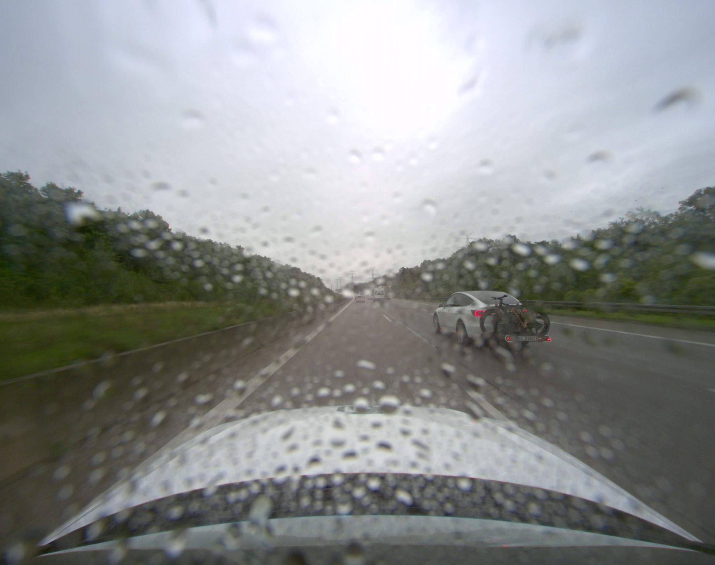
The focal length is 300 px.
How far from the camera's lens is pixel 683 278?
1623 centimetres

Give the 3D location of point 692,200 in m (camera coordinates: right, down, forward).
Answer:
(61.89, -14.74, 55.28)

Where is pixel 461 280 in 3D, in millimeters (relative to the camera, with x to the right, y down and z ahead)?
(17352, -279, 49454)

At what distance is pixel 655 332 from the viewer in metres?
9.93

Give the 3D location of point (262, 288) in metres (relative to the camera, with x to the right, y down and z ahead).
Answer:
(-4.30, 0.27, 13.35)

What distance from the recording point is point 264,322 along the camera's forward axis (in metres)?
9.43

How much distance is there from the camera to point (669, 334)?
958 cm

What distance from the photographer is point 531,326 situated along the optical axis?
6.35 meters

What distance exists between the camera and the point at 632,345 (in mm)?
7928

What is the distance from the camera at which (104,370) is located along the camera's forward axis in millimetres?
3570

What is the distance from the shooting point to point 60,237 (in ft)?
136

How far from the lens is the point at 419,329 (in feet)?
41.0

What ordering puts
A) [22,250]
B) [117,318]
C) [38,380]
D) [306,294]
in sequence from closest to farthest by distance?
[38,380]
[117,318]
[306,294]
[22,250]

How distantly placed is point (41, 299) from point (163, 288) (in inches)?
847

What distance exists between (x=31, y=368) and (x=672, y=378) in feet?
28.9

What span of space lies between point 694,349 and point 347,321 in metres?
13.5

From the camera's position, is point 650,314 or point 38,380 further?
point 650,314

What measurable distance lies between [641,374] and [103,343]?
8757mm

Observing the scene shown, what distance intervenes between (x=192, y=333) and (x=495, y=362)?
6450 mm

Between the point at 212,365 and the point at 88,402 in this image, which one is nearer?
the point at 88,402

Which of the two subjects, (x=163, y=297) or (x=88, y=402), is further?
(x=163, y=297)

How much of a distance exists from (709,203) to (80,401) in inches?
3329

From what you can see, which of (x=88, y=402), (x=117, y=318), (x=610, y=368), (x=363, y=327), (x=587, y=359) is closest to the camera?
(x=88, y=402)
